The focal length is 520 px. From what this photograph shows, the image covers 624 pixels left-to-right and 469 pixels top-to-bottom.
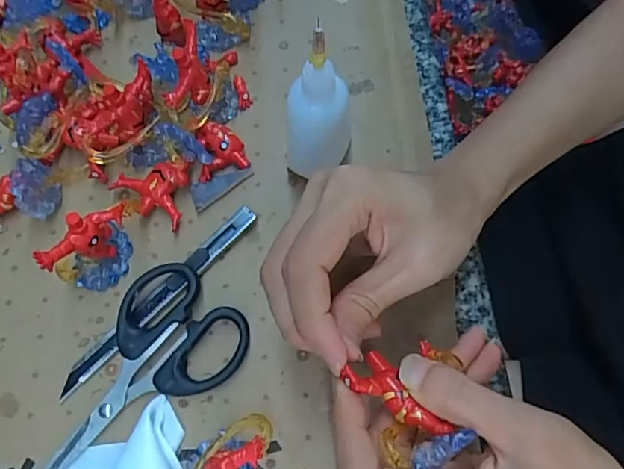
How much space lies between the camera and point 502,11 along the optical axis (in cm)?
61.8

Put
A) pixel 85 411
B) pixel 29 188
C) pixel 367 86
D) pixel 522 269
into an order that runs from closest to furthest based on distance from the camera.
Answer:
pixel 85 411 < pixel 29 188 < pixel 367 86 < pixel 522 269

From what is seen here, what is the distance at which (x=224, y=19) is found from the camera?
33.0 centimetres

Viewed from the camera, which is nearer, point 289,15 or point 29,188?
point 29,188

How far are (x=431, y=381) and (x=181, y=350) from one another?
0.126 meters

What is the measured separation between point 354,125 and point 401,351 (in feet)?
0.447

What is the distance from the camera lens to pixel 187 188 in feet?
0.979

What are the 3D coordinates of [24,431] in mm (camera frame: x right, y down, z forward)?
(-143, 98, 258)

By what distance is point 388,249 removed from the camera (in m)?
0.224

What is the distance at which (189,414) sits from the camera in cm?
25.7

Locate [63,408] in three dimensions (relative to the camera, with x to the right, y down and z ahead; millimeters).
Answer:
(-125, 87, 260)

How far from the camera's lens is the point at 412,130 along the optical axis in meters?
0.316

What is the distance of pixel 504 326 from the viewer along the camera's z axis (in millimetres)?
414

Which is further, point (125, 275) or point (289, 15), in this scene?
point (289, 15)

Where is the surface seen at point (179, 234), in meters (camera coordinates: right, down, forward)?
(-0.076, 0.000, 0.295)

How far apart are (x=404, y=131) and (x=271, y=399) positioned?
0.173 metres

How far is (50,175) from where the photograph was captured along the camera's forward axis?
0.305 meters

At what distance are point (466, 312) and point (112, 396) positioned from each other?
7.38 inches

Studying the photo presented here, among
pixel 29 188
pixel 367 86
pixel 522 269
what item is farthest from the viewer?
pixel 522 269

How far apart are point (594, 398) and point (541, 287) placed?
9.3 cm

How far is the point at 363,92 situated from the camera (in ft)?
1.065

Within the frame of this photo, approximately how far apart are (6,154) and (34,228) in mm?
59

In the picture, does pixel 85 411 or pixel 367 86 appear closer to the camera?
pixel 85 411
